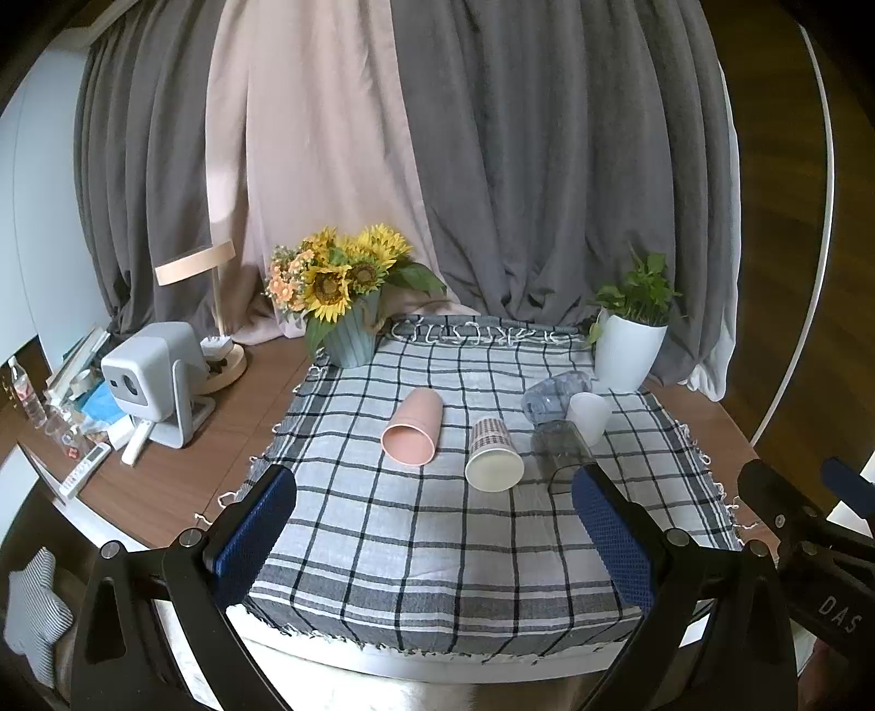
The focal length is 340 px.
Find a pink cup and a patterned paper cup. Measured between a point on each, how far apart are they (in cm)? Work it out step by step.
Pink cup: at (413, 427), depth ≈ 42.4 cm
Patterned paper cup: at (493, 454), depth ≈ 40.0 cm
Gap across the image ≈ 10.3 cm
Depth gap = 42.4 - 40.0 = 2.4 cm
Straight-line distance = sqrt(gap across the image^2 + depth gap^2) = sqrt(10.3^2 + 2.4^2) = 10.6 cm
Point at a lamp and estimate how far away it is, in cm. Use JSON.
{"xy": [198, 263], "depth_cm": 48.3}
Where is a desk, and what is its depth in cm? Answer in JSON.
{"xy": [230, 438], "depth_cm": 49.5}
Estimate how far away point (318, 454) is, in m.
0.470
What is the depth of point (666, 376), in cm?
61.2
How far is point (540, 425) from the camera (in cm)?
46.5
